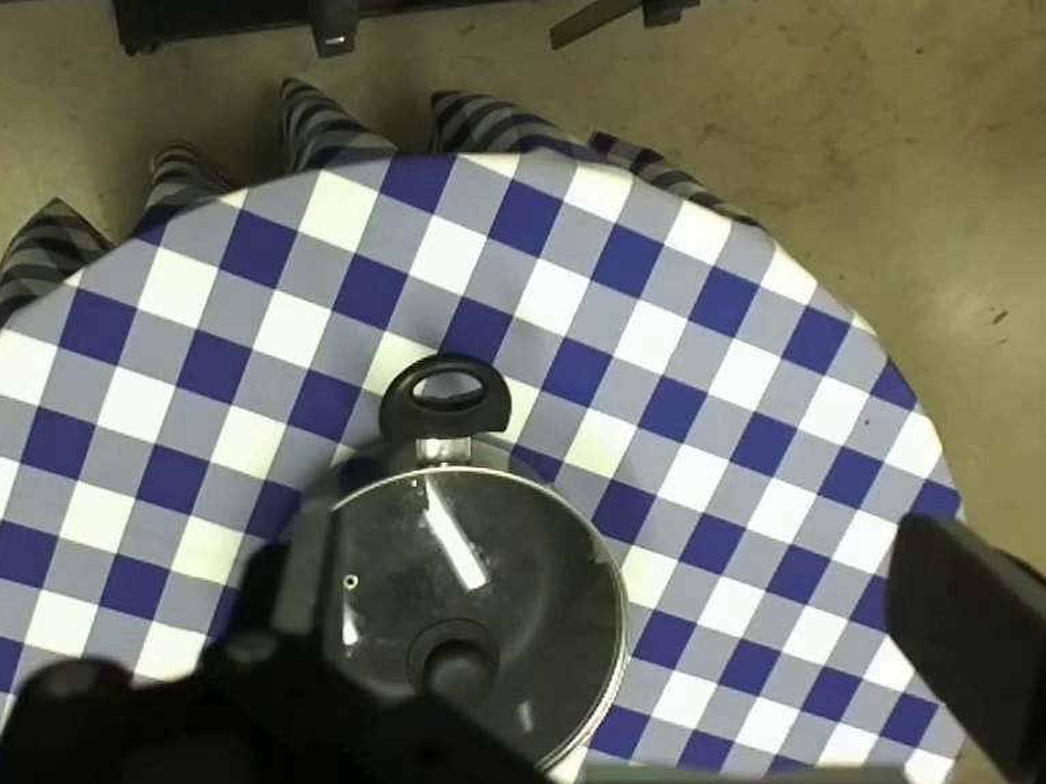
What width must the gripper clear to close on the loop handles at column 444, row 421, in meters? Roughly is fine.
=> 0.05 meters
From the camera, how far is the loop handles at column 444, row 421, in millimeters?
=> 602 millimeters
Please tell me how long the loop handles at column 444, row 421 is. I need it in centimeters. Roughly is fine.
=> 8 centimeters
